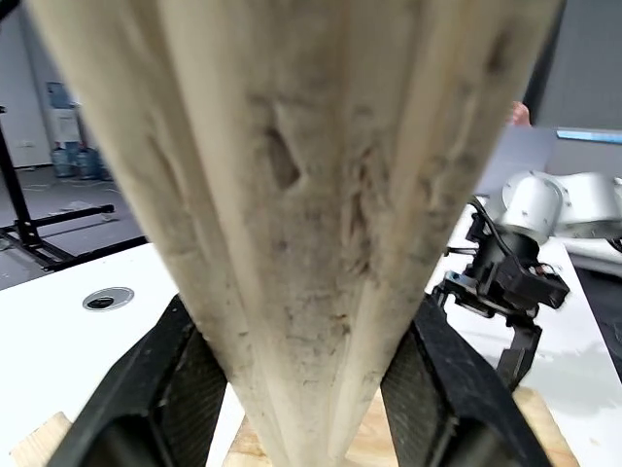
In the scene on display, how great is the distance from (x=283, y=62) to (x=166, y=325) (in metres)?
0.06

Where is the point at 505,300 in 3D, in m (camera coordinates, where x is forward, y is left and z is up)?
(0.248, -0.163, -0.038)

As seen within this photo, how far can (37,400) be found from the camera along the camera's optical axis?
0.826 ft

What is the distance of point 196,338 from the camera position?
2.50 inches

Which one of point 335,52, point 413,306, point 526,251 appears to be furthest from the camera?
point 526,251

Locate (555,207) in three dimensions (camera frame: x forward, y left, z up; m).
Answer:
(0.268, -0.222, 0.042)

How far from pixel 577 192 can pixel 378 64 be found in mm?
342

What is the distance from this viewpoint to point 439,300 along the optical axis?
0.29m

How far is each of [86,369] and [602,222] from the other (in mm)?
499

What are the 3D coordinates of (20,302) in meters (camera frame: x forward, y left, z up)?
(0.364, 0.361, -0.059)

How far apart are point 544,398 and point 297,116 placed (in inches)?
15.25

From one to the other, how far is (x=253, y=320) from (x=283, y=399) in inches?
1.22

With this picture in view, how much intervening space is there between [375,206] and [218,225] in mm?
25

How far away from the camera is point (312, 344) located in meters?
0.06

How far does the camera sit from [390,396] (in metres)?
0.08

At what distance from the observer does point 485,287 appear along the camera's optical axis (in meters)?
0.26

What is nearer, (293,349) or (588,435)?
(293,349)

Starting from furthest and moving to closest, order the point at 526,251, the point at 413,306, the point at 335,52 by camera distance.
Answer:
the point at 526,251 → the point at 413,306 → the point at 335,52

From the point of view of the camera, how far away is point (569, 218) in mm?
269

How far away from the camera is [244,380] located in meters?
0.07

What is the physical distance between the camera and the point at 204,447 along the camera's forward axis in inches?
2.65

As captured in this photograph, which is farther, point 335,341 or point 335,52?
point 335,341
